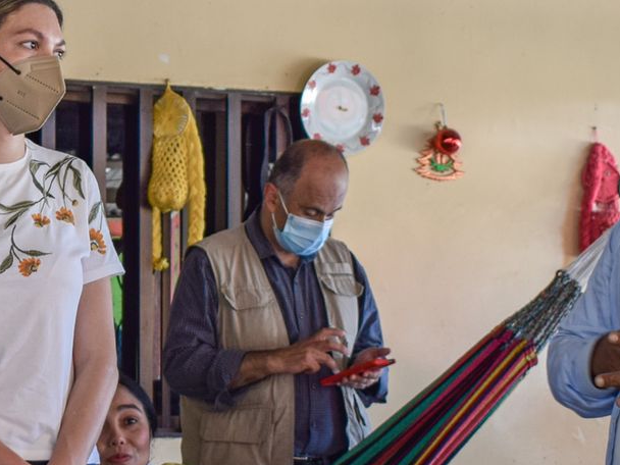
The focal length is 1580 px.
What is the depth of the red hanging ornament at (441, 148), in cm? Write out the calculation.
Edges: (438, 122), (438, 182)
Real span ≈ 17.4 cm
Span in pixels = 182 - 122 = 60 px
Depth = focal length × real span / span in pixels = 1580 × 17.4 / 60 = 458.2 cm
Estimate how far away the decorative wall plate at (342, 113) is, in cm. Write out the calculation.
Edges: (346, 60), (347, 155)
Real span ≈ 27.0 cm
Span in pixels = √((347 - 346)² + (155 - 60)²) = 95 px
Depth = focal length × real span / span in pixels = 1580 × 27.0 / 95 = 449.1 cm
